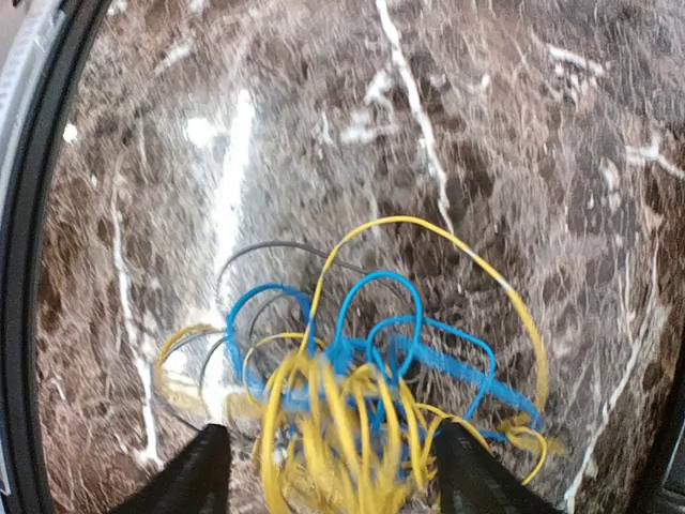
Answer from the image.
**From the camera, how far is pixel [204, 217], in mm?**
172 millimetres

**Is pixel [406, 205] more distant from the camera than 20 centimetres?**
No

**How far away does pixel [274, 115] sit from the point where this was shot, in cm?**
17.3 centimetres

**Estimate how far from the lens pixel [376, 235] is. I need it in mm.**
162 millimetres

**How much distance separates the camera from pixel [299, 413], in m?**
0.154 metres

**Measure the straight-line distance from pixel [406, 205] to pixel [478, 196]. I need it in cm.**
3.5 centimetres

